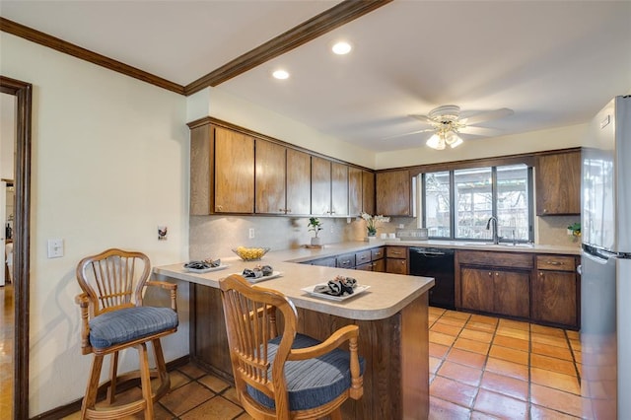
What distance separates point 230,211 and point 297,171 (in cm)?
110

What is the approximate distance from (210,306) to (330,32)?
88.5 inches

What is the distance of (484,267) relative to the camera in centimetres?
390

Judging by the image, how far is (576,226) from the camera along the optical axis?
12.2ft

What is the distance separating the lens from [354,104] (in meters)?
3.12

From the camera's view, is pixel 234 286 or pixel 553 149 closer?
pixel 234 286

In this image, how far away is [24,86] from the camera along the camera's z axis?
6.24 feet

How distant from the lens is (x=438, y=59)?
2254 mm

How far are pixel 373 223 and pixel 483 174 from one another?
185 cm

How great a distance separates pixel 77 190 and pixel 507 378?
3.56 metres

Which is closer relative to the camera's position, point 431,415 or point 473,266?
point 431,415

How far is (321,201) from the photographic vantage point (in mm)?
4012

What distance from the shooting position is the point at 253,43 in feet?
6.91

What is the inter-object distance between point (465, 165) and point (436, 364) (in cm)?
304

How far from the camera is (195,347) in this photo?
2.70 meters

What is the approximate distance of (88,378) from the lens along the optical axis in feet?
6.48

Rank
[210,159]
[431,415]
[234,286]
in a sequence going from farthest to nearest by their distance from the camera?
[210,159]
[431,415]
[234,286]

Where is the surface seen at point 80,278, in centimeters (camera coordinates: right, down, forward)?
(-154, 45, 198)

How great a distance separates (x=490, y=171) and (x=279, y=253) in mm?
3419

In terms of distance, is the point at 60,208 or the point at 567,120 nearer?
the point at 60,208

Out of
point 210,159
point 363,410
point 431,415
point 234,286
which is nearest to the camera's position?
point 234,286

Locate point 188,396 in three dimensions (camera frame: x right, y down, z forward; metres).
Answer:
(-0.93, 1.37, 2.21)

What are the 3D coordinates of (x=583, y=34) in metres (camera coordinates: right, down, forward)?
(1.72, -1.13, 1.95)
